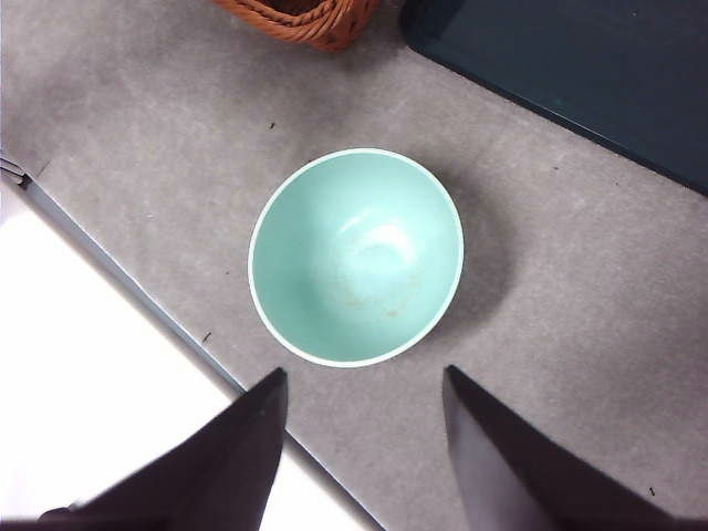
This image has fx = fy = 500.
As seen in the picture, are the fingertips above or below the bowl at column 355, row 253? below
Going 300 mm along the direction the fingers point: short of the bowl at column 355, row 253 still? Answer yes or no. no
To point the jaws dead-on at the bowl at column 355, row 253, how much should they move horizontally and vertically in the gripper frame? left: 5 mm, then down: 38 mm
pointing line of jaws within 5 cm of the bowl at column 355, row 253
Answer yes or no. yes
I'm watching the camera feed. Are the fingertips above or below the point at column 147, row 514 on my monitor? above
